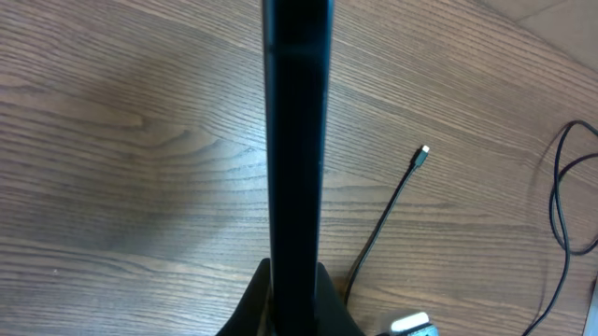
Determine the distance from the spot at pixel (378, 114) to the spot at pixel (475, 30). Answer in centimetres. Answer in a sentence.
The real-world distance between the spot at pixel (378, 114) and the spot at pixel (475, 30) is approximately 17.7 centimetres.
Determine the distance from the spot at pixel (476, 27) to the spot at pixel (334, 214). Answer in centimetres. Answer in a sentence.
The real-world distance between the spot at pixel (476, 27) and the spot at pixel (334, 214) is approximately 29.8 centimetres.
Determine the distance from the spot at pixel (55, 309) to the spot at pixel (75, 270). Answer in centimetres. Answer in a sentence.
The real-world distance between the spot at pixel (55, 309) and the spot at pixel (75, 270) is approximately 3.6 centimetres.
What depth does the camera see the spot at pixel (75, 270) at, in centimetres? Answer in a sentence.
The spot at pixel (75, 270) is at a depth of 26.0 centimetres.
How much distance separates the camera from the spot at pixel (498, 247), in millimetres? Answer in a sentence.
Relative to the camera, the spot at pixel (498, 247) sits at a depth of 426 millimetres.
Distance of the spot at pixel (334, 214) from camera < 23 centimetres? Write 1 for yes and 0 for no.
0
